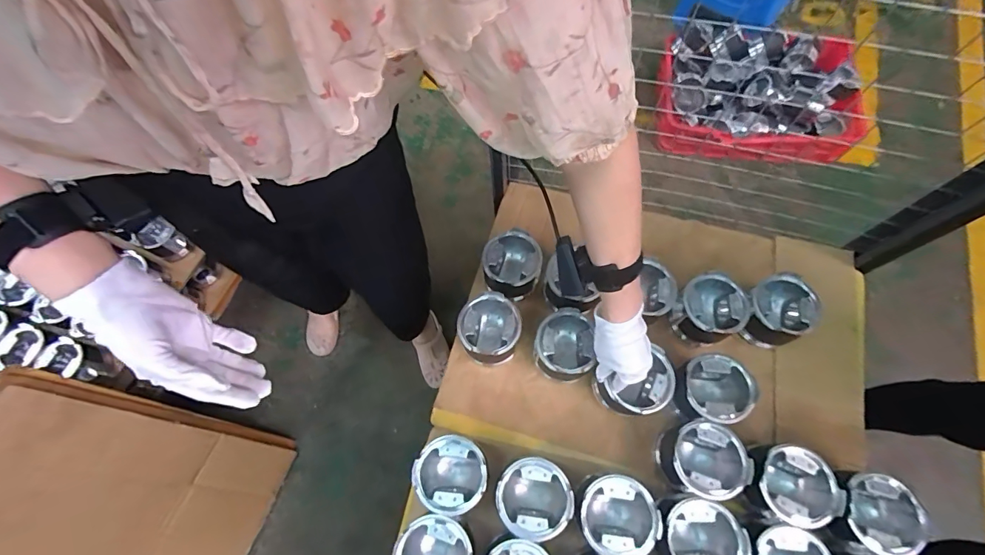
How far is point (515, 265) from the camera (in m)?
0.705
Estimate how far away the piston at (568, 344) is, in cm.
68.2
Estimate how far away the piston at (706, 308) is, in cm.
70.6
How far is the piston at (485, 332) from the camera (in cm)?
70.2
